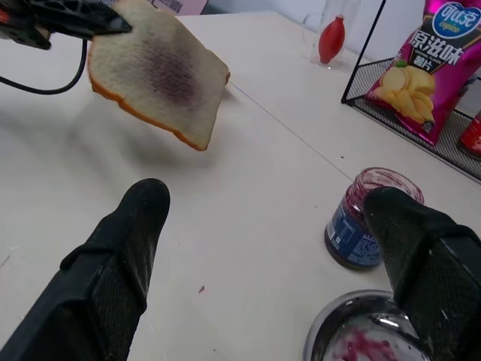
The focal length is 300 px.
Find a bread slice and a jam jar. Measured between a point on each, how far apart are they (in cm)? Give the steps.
Bread slice: pixel (154, 69), depth ≈ 30.2 cm
Jam jar: pixel (351, 244), depth ≈ 26.2 cm
Gap in the image plane ≈ 25.5 cm
Depth gap = 30.2 - 26.2 = 4.0 cm
Distance = sqrt(gap in the image plane^2 + depth gap^2) = sqrt(25.5^2 + 4.0^2) = 25.8 cm
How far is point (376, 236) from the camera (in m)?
0.095
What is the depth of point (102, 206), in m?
0.281
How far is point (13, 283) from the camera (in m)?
0.219
